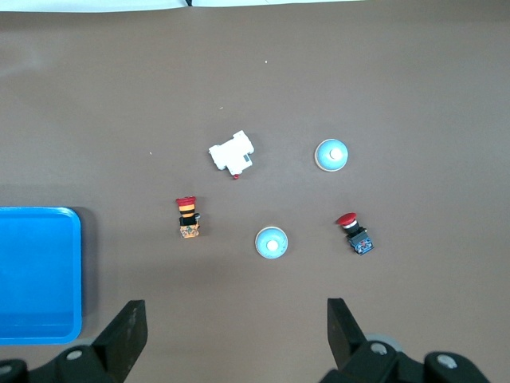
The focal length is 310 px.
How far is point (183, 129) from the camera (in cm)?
61.1
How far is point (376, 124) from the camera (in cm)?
61.5
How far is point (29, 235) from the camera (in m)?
0.606
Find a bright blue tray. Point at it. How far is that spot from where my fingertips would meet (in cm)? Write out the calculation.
Where the fingertips would meet: pixel (236, 305), depth ≈ 16.4 cm
Bright blue tray: pixel (40, 237), depth ≈ 60.6 cm
Ahead = object depth − fingertip depth = 60.6 − 16.4 = 44.2 cm
Right of the fingertips ≈ -41.9 cm
Down from the fingertips ≈ 2.9 cm
Total distance = √(ahead² + right² + down²) = √(44.2² + (-41.9)² + 2.9²) = 61.0 cm
